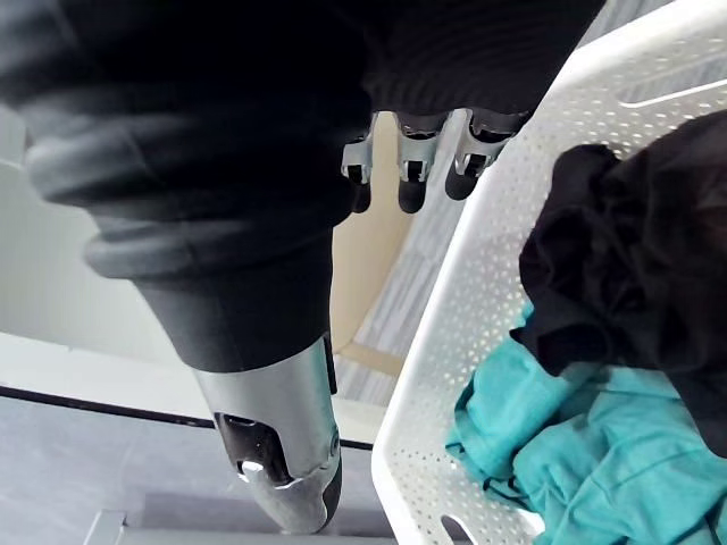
- Estimate how far from the lens the spot at pixel (616, 109) is. In millimetres, please. Tell me briefly.
- Somewhere near 259 millimeters.
- Estimate how far from the lens the spot at pixel (215, 403) is. In millimetres, please. Tell me briefly.
- Somewhere near 75 millimeters.
- Estimate how far from the lens the spot at pixel (633, 408) is. In millimetres, please. Tell me briefly.
- Somewhere near 227 millimeters.
- Estimate how far from the lens the spot at pixel (498, 115) is. In millimetres, please. Tell me briefly.
- Somewhere near 108 millimeters.
- Estimate how far from the lens the spot at pixel (651, 481) is. In millimetres, please. Tell me briefly.
- Somewhere near 198 millimeters.
